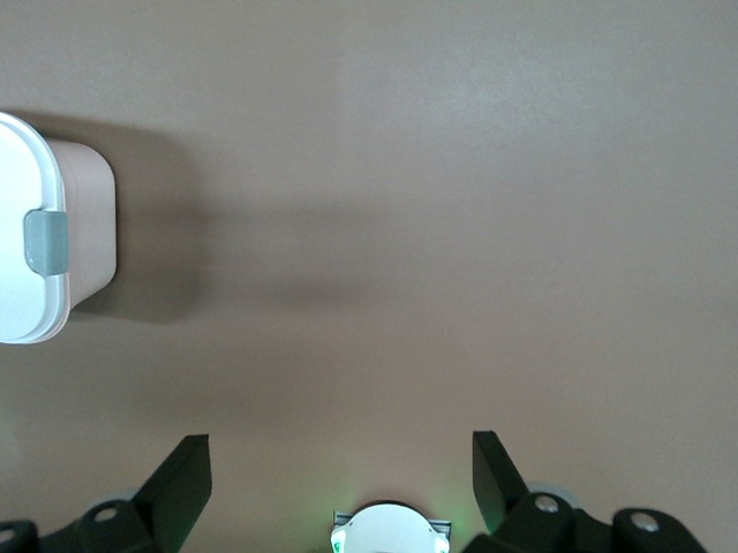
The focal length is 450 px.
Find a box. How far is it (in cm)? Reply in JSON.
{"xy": [52, 247], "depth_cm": 44.0}
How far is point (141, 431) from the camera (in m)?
0.69
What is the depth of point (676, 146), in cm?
52.3
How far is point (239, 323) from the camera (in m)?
0.63
